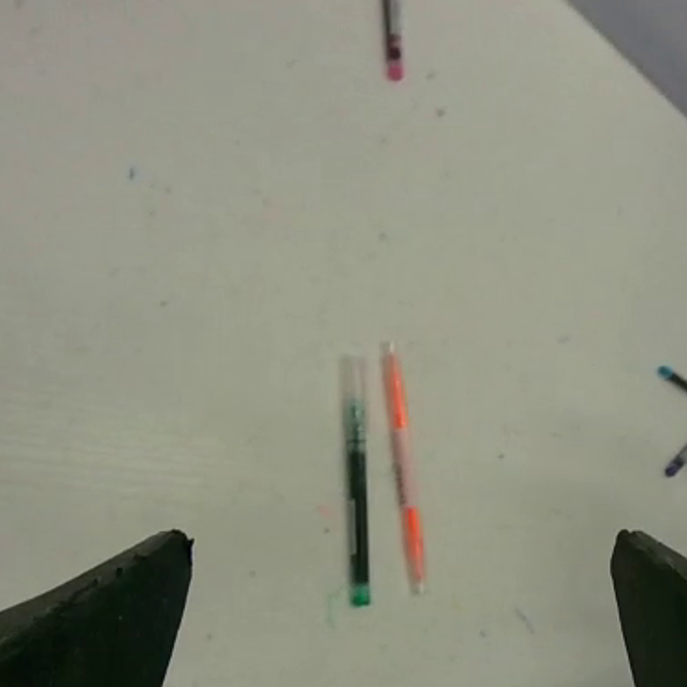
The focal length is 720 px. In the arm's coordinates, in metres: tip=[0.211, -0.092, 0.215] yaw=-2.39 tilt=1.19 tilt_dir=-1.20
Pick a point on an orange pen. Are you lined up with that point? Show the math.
Orange pen: at (394, 391)
Where the gripper would land, going straight down: (75, 553)
Gap right in the image ≈ 0.176 m
Gap up in the image ≈ 0.101 m
Image right, in the arm's axes = (cos(yaw), sin(yaw)) = (cos(-2.39), sin(-2.39)) = (-0.731, -0.683)
Image up, in the arm's axes = (-sin(yaw), cos(yaw)) = (0.683, -0.731)
Move = gap right × image right + gap up × image up = 0.176 × (-0.731, -0.683) + 0.101 × (0.683, -0.731) = (-0.060, -0.194) m
Goal = tip + move = (0.211, -0.092) + (-0.060, -0.194) = (0.151, -0.286) m
Length of the move = √((-0.060)² + (-0.194)²) = 0.203 m
Lined up (within 0.02 m)? 0.203 ≥ 0.02, so no
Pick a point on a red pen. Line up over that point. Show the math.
Red pen: at (394, 68)
Where the gripper would land, going straight down: (75, 553)
Gap right in the image ≈ 0.170 m
Gap up in the image ≈ 0.326 m
Image right, in the arm's axes = (cos(yaw), sin(yaw)) = (cos(-2.39), sin(-2.39)) = (-0.731, -0.683)
Image up, in the arm's axes = (-sin(yaw), cos(yaw)) = (0.683, -0.731)
Move = gap right × image right + gap up × image up = 0.170 × (-0.731, -0.683) + 0.326 × (0.683, -0.731) = (0.098, -0.354) m
Goal = tip + move = (0.211, -0.092) + (0.098, -0.354) = (0.309, -0.446) m
Length of the move = √(0.098² + (-0.354)²) = 0.367 m
Lined up before moving (within 0.02 m)? 0.367 ≥ 0.02, so no
